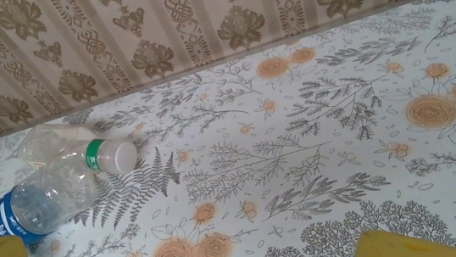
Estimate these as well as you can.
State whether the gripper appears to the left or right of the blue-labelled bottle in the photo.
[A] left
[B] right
[B]
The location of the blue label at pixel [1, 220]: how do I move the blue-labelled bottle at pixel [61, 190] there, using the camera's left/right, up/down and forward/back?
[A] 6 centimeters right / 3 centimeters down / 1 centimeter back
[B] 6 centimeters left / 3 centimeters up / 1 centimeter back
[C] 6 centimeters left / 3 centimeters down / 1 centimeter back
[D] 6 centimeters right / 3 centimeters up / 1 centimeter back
[C]
